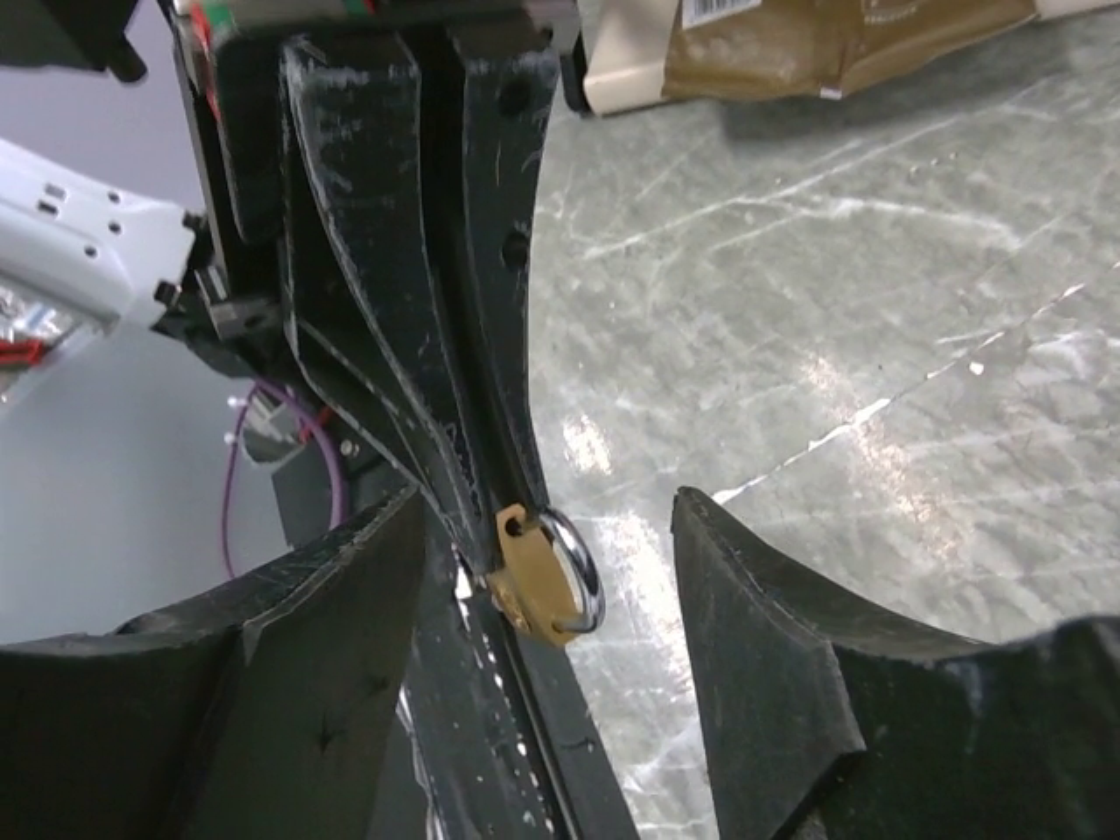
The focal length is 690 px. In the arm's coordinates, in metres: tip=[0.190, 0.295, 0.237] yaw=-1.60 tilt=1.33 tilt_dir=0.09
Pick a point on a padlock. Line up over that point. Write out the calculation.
Padlock: pixel (534, 594)
Spot straight below the gripper: (772, 627)
Error right in the image ≈ -0.018 m
Error up in the image ≈ -0.015 m, after correcting for the viewing angle (in raw pixels, the point is above the landing spot)
Image right, in the arm's axes = (cos(yaw), sin(yaw)) = (cos(-1.60), sin(-1.60)) = (-0.029, -1.000)
Image up, in the arm's axes = (-sin(yaw), cos(yaw)) = (1.000, -0.029)
Move = error right × image right + error up × image up = -0.018 × (-0.029, -1.000) + (-0.015) × (1.000, -0.029) = (-0.014, 0.018) m
New position = tip + move = (0.190, 0.295) + (-0.014, 0.018) = (0.176, 0.313) m
Distance to move = √((-0.014)² + 0.018²) = 0.023 m
Lined up before the move (within 0.02 m)? 0.023 ≥ 0.02, so no
